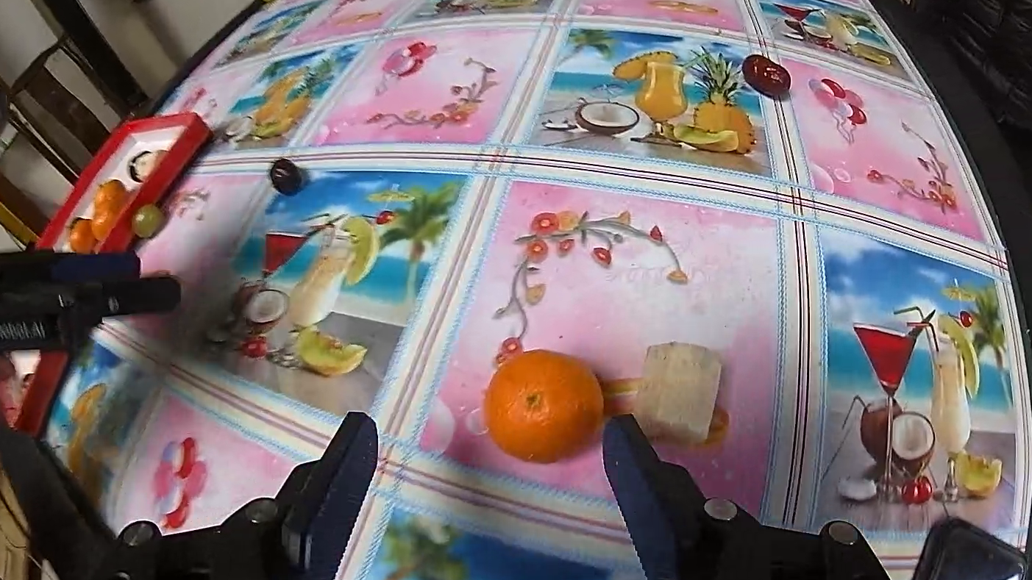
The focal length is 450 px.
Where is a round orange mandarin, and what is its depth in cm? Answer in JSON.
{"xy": [543, 406], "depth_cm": 12.6}
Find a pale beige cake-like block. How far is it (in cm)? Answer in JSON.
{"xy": [683, 391], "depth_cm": 12.4}
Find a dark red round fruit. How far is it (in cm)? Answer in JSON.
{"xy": [768, 76], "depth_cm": 19.4}
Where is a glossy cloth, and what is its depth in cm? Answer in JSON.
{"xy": [624, 255], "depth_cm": 17.8}
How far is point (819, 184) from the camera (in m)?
0.171
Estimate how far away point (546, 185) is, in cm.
20.4
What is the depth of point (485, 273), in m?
0.188
